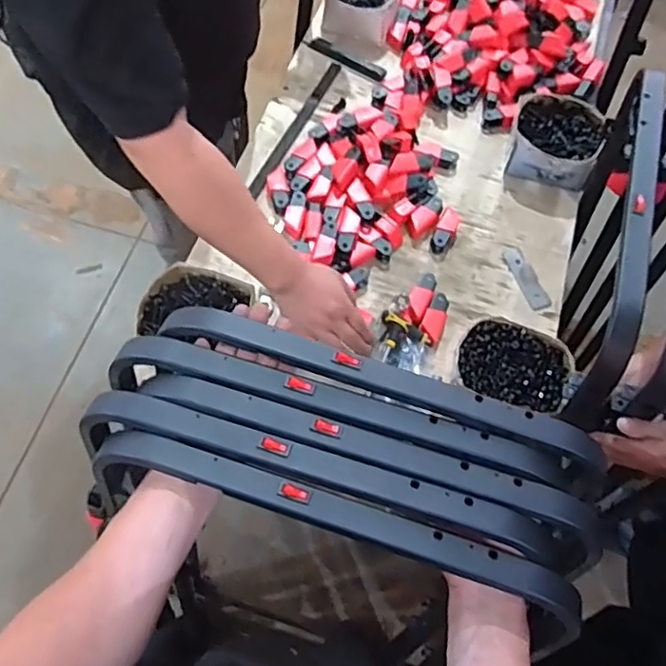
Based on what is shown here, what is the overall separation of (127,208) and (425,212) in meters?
1.28

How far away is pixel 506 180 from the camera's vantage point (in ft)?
3.63

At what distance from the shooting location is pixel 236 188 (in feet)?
2.50

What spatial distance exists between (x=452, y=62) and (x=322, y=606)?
4.078 feet

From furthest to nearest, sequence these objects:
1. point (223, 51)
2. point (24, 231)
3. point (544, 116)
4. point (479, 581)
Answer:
point (24, 231)
point (544, 116)
point (223, 51)
point (479, 581)

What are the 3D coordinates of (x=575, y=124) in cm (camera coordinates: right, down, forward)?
(43.7, -37.7, 108.5)

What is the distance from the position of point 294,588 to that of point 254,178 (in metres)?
0.98

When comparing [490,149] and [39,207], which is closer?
[490,149]

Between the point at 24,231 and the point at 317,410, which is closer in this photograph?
the point at 317,410

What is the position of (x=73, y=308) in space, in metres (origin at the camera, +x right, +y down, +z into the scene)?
(-0.746, -0.070, 1.731)

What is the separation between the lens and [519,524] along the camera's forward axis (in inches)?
21.22

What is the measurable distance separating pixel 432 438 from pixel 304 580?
3.466 feet

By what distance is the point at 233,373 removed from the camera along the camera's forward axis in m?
0.58

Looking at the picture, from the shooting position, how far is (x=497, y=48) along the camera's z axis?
3.872 feet

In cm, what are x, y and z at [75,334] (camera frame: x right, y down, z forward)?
(-72.6, 0.4, 169.6)

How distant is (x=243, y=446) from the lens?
55.3 centimetres

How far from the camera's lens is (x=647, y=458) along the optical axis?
0.68 metres

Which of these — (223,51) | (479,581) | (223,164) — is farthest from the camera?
(223,51)

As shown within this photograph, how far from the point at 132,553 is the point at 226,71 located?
0.81 meters

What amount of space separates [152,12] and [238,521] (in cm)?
120.6

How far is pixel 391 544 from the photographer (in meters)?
0.53

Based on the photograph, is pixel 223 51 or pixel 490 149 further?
pixel 490 149

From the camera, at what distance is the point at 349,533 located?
1.745ft
